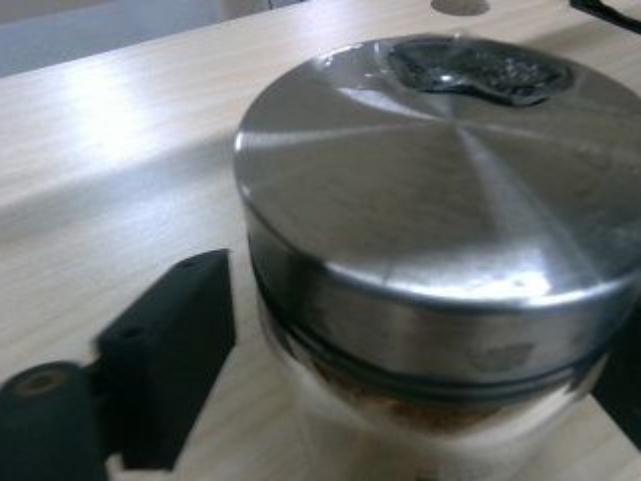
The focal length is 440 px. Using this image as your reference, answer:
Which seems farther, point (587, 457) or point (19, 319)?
point (19, 319)

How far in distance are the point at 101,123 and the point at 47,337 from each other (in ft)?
0.466

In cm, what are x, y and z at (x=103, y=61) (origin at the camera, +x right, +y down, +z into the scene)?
(-15.2, -12.6, 31.8)

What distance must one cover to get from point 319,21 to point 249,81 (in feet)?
0.330

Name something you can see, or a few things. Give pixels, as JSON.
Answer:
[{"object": "metal lid", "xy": [463, 181]}]

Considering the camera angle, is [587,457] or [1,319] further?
[1,319]

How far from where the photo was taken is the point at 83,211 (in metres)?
0.213

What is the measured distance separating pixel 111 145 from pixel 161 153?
1.23 inches

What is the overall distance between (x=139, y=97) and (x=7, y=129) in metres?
0.073

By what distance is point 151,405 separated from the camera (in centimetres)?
6.6

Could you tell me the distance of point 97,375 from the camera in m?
0.067

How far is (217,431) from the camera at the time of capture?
13.9 cm

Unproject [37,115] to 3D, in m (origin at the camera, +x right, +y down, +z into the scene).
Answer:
(-0.168, -0.074, 0.272)

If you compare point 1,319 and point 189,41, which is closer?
point 1,319

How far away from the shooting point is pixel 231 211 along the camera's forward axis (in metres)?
0.207

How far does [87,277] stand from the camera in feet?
0.608

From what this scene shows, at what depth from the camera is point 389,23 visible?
0.334m

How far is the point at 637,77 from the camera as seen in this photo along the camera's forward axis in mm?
265
